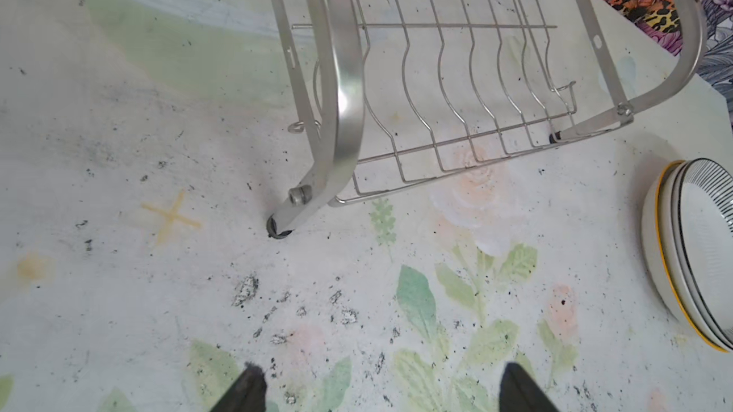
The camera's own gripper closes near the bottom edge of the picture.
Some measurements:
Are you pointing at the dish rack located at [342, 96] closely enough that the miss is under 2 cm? No.
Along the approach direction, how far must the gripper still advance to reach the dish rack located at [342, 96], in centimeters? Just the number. 6
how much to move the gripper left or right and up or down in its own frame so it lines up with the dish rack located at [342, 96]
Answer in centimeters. left: 1 and up: 5
